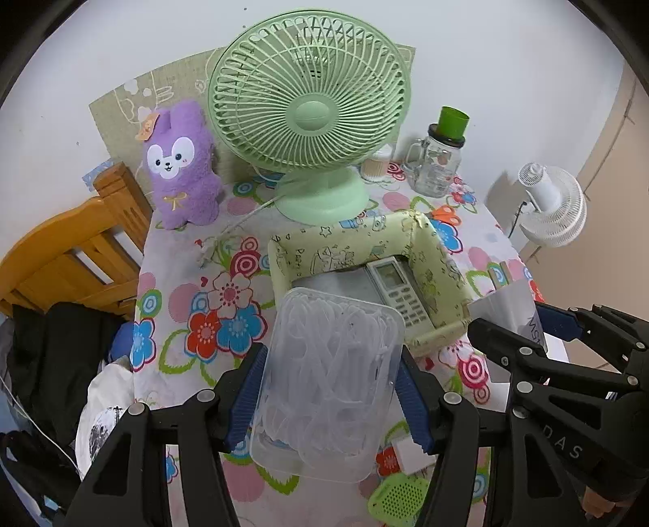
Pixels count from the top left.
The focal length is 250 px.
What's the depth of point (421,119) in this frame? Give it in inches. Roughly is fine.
17 inches.
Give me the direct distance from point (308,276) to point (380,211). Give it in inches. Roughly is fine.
7 inches.
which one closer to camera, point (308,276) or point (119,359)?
Point (308,276).
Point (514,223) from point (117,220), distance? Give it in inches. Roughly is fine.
42 inches.
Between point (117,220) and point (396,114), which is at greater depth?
Point (117,220).
